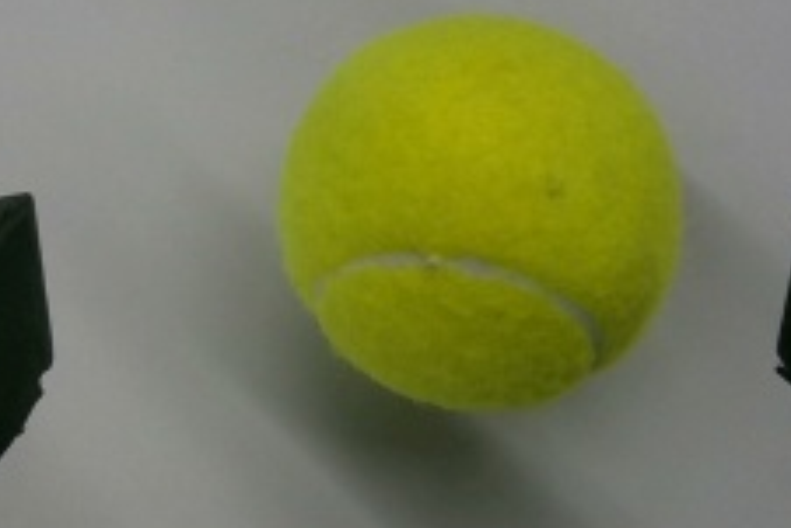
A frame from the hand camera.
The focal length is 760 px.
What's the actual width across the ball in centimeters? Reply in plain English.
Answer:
Approximately 5.8 cm.
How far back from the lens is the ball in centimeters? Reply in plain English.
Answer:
The camera is 9.9 cm from the ball.
